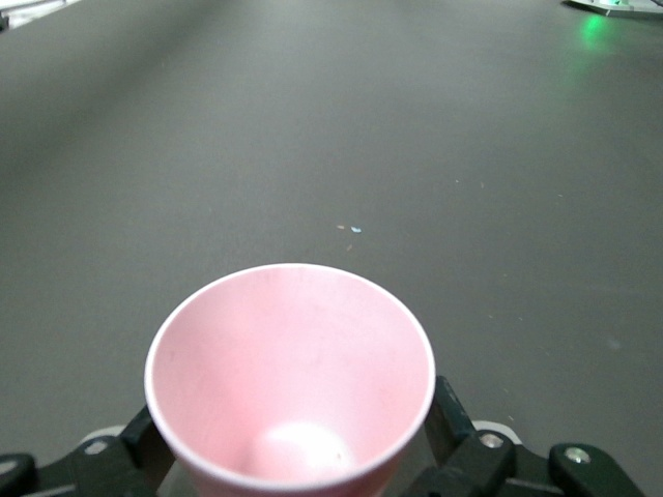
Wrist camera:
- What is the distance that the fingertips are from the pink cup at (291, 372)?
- The fingertips are 19 mm from the pink cup at (291, 372).
